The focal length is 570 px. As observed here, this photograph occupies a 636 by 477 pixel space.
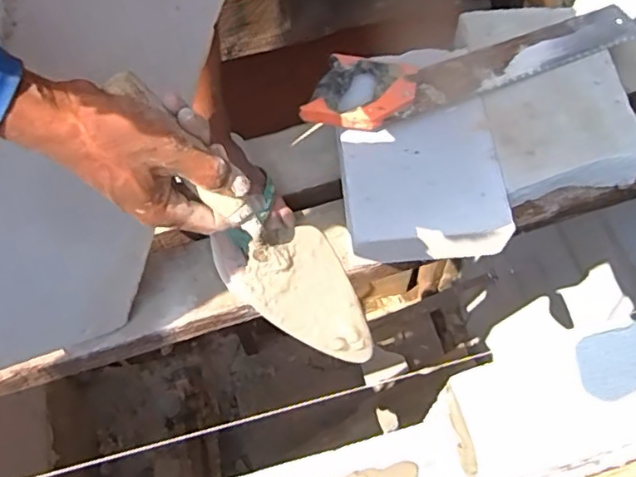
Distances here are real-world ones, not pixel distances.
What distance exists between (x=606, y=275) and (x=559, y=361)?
446 millimetres

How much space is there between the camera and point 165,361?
257.9 cm

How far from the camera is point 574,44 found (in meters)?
0.83

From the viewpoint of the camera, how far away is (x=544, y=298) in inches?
68.48

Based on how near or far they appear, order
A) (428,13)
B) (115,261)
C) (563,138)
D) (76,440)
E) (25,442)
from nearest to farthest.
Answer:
(115,261)
(563,138)
(428,13)
(25,442)
(76,440)

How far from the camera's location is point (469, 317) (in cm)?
239.1

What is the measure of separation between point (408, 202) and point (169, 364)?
2.11 m

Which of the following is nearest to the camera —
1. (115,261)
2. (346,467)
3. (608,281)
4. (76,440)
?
(346,467)

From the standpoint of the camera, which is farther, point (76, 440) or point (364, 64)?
point (76, 440)

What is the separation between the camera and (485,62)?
2.624 feet

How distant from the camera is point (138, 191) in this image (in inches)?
14.59

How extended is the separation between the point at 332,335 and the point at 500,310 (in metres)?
1.72

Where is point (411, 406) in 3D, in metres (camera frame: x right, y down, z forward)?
(0.389, 0.703, 2.401)

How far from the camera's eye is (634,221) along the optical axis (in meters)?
1.20

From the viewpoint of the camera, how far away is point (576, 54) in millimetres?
823

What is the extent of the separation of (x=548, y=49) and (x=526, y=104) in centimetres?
10.9

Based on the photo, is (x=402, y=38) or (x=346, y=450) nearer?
(x=346, y=450)

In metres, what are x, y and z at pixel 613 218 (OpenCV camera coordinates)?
(0.660, -0.045, 1.282)

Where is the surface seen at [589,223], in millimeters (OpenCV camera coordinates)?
(667, -38, 1410)

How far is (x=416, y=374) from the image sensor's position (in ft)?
8.14

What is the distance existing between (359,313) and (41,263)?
0.33 meters

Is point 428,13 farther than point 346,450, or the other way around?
point 428,13

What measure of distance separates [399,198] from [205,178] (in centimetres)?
38.4
